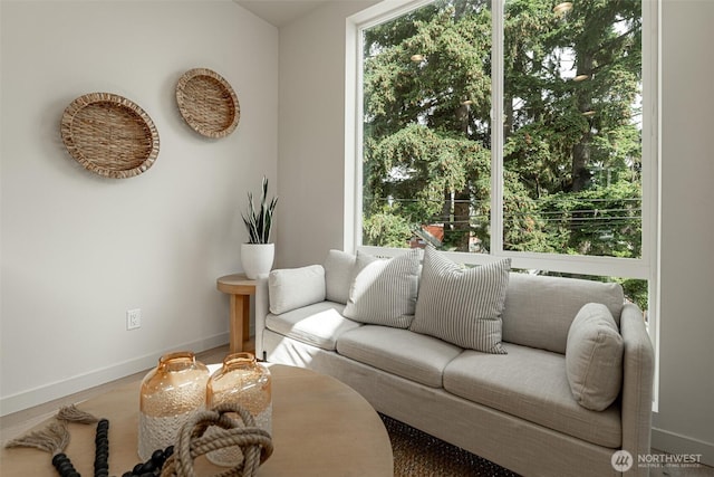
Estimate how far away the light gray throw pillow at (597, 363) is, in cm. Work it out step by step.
Edges: (595, 302), (591, 410)
True size ≈ 37.4 cm
Size in pixels = √((595 - 591)² + (410 - 302)²) = 108 px
Focal length ≈ 360 px
Depth = focal length × true size / size in pixels = 360 × 37.4 / 108 = 124.7 cm
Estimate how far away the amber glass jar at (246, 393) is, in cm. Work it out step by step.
Edges: (236, 352), (236, 465)
True size ≈ 28.7 cm
Size in pixels = 465 - 352 = 113 px
Depth = focal length × true size / size in pixels = 360 × 28.7 / 113 = 91.4 cm
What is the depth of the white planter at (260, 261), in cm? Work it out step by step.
Edges: (257, 243), (257, 279)
True size ≈ 27.3 cm
Size in pixels = 279 - 243 = 36 px
Depth = focal length × true size / size in pixels = 360 × 27.3 / 36 = 273.0 cm
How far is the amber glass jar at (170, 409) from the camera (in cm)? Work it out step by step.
Edges: (209, 369), (137, 453)
True size ≈ 27.9 cm
Size in pixels = √((209 - 137)² + (453 - 369)²) = 111 px
Depth = focal length × true size / size in pixels = 360 × 27.9 / 111 = 90.5 cm
